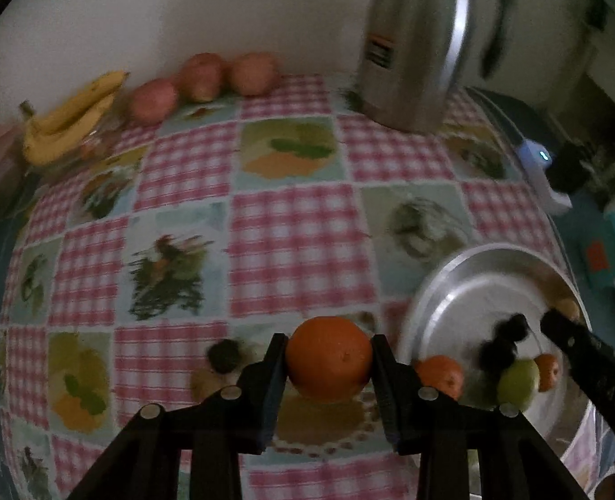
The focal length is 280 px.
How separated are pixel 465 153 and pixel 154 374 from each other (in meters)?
0.428

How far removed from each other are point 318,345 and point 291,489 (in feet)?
0.536

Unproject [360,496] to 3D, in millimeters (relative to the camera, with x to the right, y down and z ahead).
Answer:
(38, 191, 147)

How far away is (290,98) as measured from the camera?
1.160 feet

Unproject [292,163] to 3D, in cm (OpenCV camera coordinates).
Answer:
(-1.7, -9.4, 29.0)

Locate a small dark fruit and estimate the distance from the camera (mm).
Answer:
(225, 354), 188 mm

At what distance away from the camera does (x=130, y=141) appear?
0.334 metres

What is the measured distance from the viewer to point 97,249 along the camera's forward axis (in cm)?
25.1

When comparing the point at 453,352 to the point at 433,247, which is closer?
the point at 453,352

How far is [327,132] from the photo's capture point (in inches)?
12.35

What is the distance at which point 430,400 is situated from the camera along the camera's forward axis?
0.211 feet

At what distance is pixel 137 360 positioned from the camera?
201mm

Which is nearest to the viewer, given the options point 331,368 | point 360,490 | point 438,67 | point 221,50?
point 331,368

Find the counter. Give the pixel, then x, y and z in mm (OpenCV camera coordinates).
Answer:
[294, 240], at (-11, -9, 249)

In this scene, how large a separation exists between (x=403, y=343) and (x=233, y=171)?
239mm

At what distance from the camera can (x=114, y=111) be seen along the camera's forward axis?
313mm

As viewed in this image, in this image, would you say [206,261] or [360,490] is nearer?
[360,490]

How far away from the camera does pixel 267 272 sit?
0.235m

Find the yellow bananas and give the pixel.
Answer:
(68,121)

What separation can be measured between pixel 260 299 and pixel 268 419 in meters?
0.159
